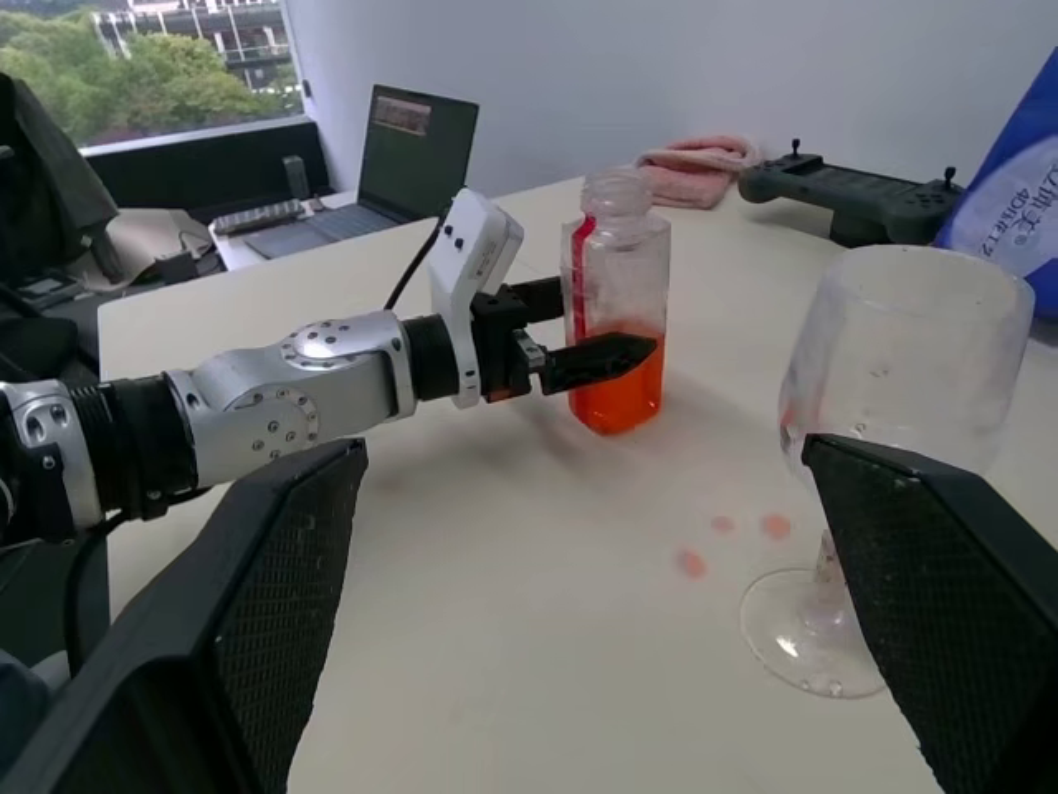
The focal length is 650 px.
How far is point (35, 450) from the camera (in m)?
0.275
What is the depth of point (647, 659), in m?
0.300
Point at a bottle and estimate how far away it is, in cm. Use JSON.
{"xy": [615, 248], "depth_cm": 36.9}
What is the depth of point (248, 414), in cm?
32.3
